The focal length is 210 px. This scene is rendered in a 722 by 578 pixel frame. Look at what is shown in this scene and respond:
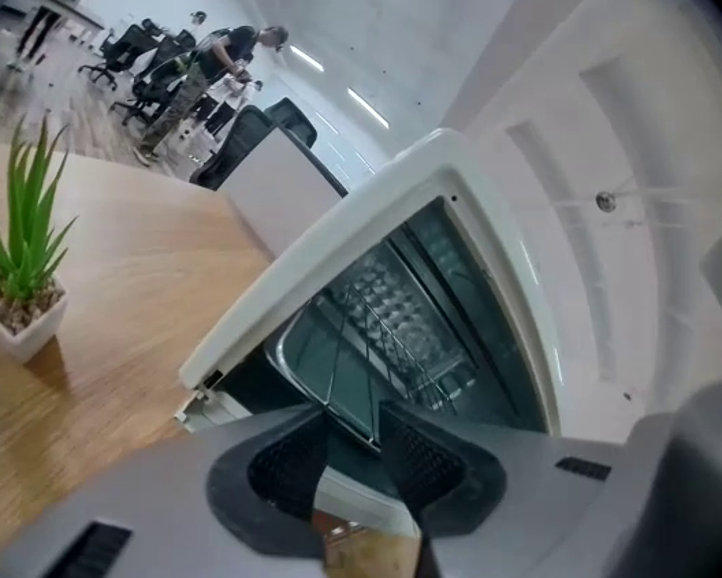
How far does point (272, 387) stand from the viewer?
0.167m

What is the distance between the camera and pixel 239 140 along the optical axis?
3.115ft

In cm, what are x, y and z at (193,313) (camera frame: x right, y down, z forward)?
(-19.3, 2.6, 19.6)

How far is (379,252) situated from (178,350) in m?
0.309

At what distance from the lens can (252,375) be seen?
15.9 cm

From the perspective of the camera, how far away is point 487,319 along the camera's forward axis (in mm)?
155

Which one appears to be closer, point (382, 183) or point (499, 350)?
point (382, 183)

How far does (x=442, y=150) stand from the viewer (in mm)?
88

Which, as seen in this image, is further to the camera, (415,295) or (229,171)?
(229,171)

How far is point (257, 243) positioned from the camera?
18.65 inches

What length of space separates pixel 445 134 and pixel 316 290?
10.4 centimetres

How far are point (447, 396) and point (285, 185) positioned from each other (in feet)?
2.006

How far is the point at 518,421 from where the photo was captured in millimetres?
213

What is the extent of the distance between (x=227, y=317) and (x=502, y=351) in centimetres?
22.2

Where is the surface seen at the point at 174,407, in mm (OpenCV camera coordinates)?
(-152, 95, 115)

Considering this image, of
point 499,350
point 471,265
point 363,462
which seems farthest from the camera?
point 363,462

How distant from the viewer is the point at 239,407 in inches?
5.51
